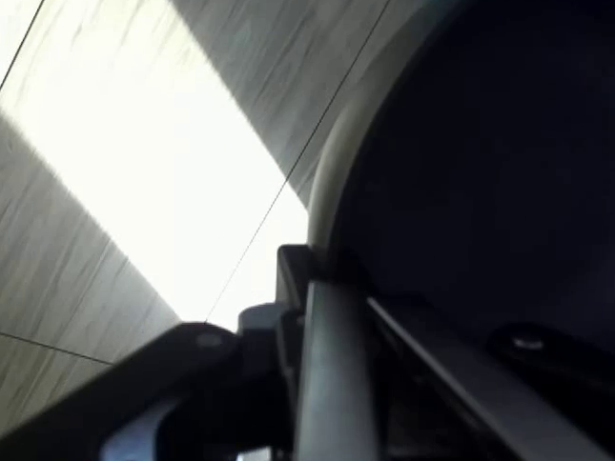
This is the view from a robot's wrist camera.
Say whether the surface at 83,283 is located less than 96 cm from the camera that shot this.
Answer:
no
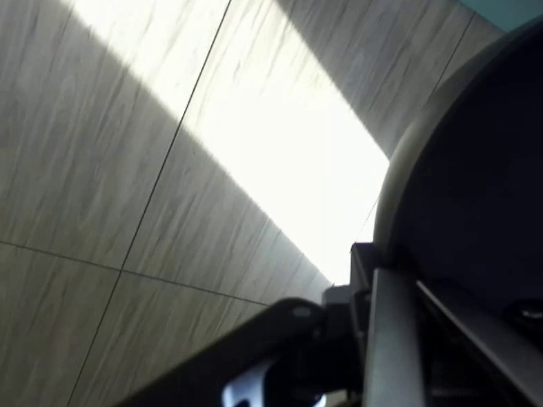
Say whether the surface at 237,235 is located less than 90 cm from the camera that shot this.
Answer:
no
